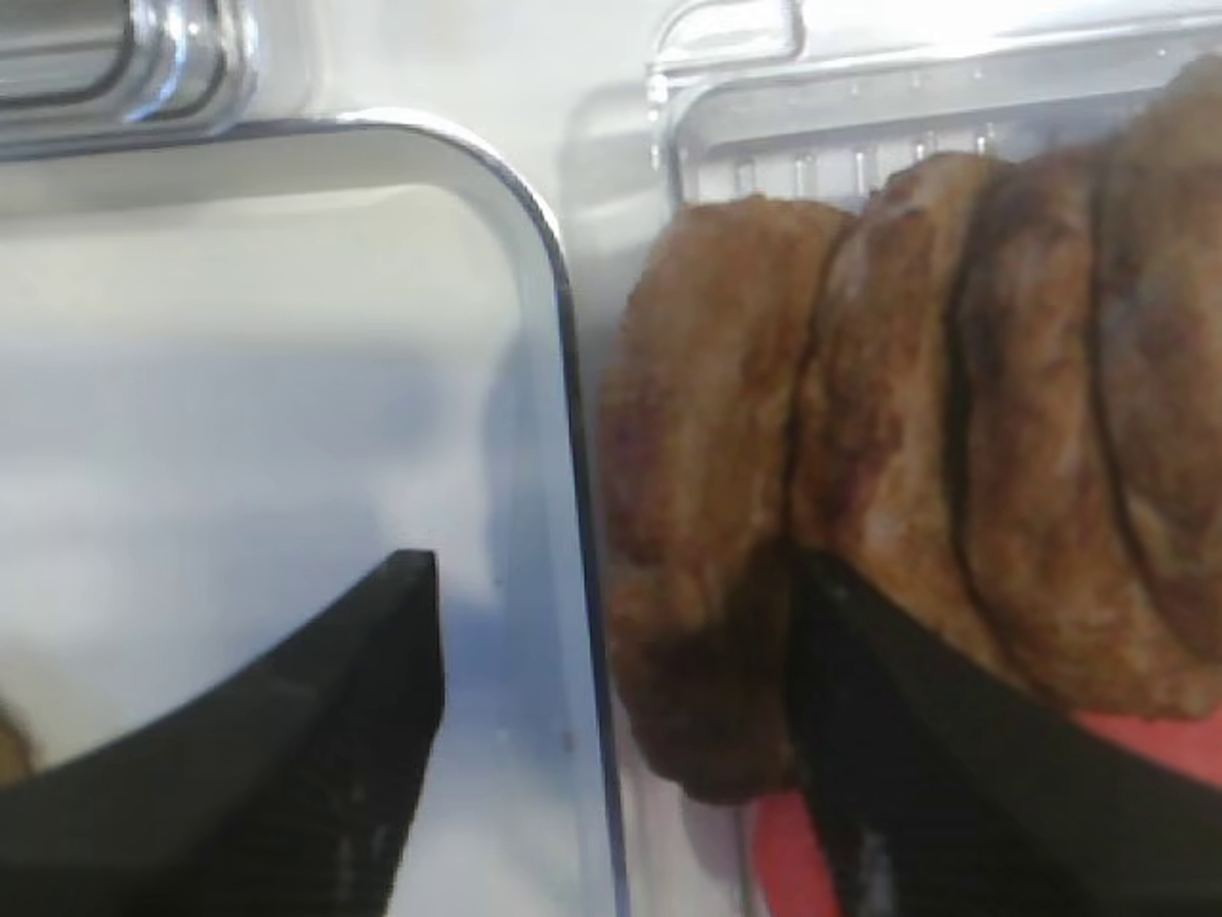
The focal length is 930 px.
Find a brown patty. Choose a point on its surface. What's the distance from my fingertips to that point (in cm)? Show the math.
Where the fingertips would meet: at (613, 620), depth ≈ 12.2 cm
Brown patty: at (697, 386), depth ≈ 11.0 cm
Forward = object depth - fingertip depth = 11.0 - 12.2 = -1.2 cm
Right of the fingertips ≈ 1.0 cm
Down from the fingertips ≈ -3.0 cm
Distance = √(forward² + right² + down²) = √((-1.2)² + 1.0² + (-3.0)²) = 3.4 cm
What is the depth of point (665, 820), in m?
0.21
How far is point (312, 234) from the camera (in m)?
0.18
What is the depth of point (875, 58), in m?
0.17
